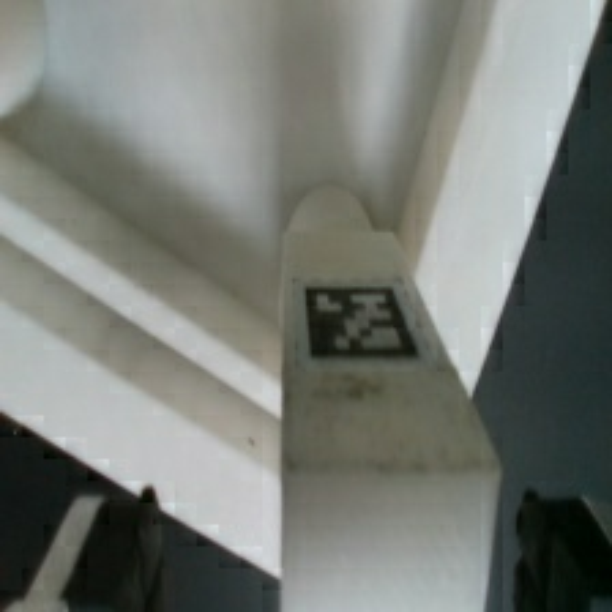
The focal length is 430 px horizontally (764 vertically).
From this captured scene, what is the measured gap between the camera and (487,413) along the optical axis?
0.550 ft

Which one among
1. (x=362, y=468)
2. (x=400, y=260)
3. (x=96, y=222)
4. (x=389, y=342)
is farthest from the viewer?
(x=96, y=222)

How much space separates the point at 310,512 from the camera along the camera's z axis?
61 mm

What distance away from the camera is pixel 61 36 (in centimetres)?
13.4

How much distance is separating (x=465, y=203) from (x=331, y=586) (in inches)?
3.29

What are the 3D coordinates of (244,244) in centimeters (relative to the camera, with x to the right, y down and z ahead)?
(-2.3, -1.1, 14.8)

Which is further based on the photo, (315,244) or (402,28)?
(402,28)

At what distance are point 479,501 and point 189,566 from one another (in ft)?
0.47

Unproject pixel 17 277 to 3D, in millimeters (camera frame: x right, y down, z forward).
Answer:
(-82, -4, 121)

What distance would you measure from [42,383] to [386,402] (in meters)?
0.11

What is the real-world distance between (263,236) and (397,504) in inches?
3.76

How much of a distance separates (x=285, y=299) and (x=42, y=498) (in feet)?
0.42

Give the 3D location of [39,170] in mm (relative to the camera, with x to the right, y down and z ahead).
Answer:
(-86, -23, 138)

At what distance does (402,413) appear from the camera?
68 mm

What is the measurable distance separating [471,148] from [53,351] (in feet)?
0.41

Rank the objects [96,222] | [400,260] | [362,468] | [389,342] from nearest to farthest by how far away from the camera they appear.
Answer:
[362,468] → [389,342] → [400,260] → [96,222]

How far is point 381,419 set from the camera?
67mm

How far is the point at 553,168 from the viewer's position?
0.494 ft

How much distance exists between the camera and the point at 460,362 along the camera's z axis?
0.13 metres

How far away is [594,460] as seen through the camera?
0.17 m

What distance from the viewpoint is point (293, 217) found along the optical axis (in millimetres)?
146

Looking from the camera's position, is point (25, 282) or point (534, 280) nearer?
point (25, 282)

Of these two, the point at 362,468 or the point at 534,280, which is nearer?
the point at 362,468
